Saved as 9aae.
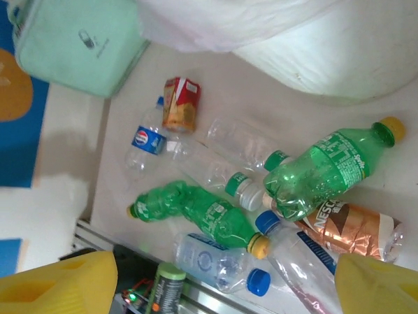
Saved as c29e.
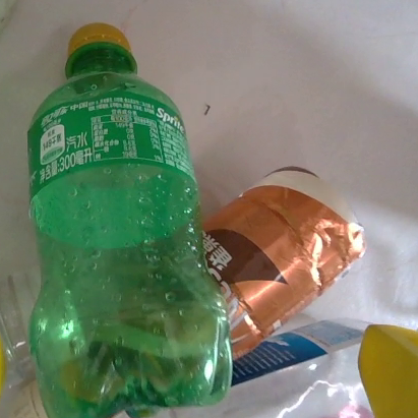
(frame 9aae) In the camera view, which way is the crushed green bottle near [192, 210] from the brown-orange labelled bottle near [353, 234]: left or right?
left
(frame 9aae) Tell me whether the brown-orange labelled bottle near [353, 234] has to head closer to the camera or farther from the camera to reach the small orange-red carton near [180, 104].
farther
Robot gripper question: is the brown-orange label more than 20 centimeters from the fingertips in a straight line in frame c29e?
Nope
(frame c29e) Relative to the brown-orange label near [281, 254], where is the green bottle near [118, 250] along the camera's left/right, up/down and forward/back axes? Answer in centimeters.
left by 6.0, then up by 0.7, then back by 4.4
